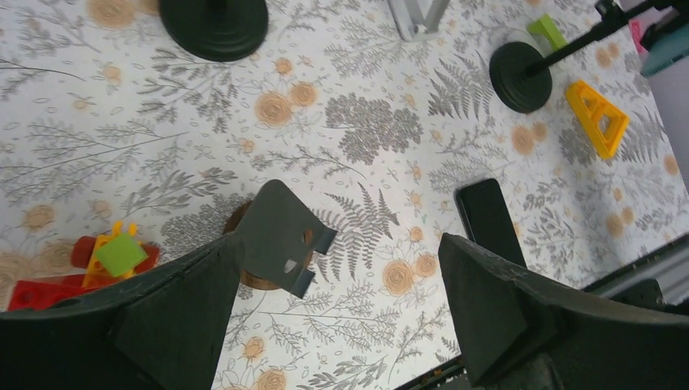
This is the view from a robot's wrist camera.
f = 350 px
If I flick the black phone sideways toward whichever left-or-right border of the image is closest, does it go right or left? Right.
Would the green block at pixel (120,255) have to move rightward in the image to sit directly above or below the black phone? Yes.
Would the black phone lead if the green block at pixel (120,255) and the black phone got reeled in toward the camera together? No.
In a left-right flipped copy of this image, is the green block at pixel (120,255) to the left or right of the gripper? Right.
